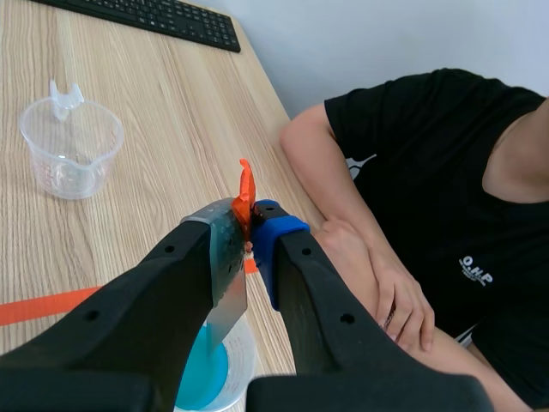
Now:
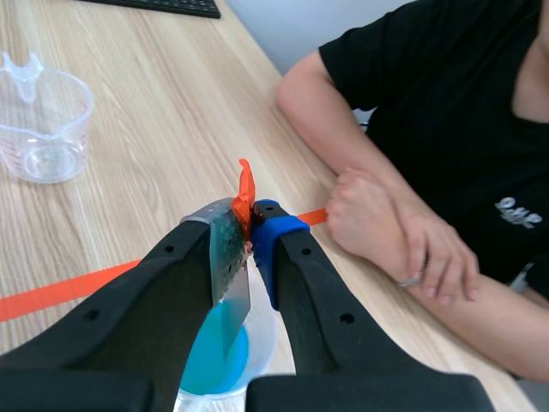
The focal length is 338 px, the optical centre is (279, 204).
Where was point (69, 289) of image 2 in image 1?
[79, 298]
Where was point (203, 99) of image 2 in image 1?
[215, 132]
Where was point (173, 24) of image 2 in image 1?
[196, 54]
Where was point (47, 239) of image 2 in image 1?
[64, 250]
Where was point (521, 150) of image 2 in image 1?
[487, 223]
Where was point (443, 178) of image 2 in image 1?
[418, 235]
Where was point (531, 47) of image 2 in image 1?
[504, 138]
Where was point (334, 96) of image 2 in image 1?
[333, 147]
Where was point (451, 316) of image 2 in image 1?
hidden
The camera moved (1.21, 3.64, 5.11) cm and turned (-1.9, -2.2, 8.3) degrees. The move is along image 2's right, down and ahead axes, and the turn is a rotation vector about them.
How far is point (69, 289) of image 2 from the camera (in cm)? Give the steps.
Same point in image 1: (79, 298)
Lens distortion: small
Without the rotation = (79, 298) rotated by (1.9, 2.2, -8.3) degrees = (112, 310)
Disparity in x = 112 − 69 = 43 px
Pixels from centre = 112 − 279 = -167 px
Depth = (focal length × move right − pixels from centre × move ahead) / disparity = (338 × 1.21 − (-167) × 5.11) / 43 = (408.98 − (-853.37)) / 43 = 1262.35 / 43 = 29.4 cm
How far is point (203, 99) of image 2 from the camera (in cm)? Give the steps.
Same point in image 1: (215, 132)
Lens distortion: small
Without the rotation = (215, 132) rotated by (1.9, 2.2, -8.3) degrees = (217, 130)
Disparity in y = 130 − 99 = 31 px
Pixels from centre = 130 − 204 = -74 px
Depth = (focal length × move down − pixels from centre × move ahead) / disparity = (338 × 3.64 − (-74) × 5.11) / 31 = (1230.32 − (-378.14)) / 31 = 1608.46 / 31 = 51.9 cm
